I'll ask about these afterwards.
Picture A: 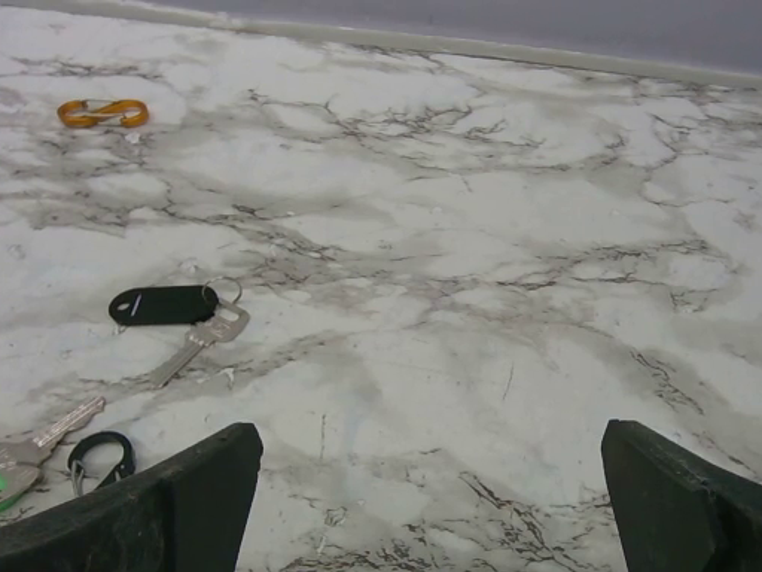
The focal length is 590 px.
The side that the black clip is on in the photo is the left.
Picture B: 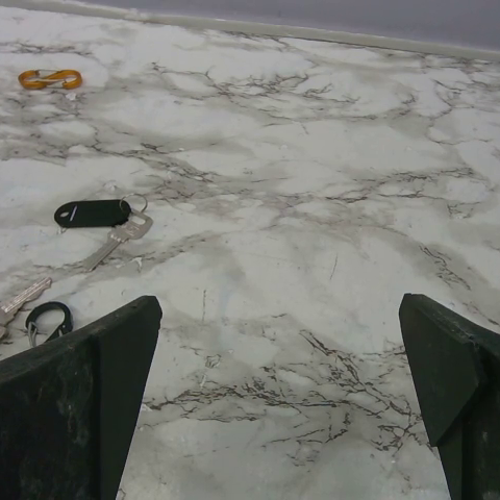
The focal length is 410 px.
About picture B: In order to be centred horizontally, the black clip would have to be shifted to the right.
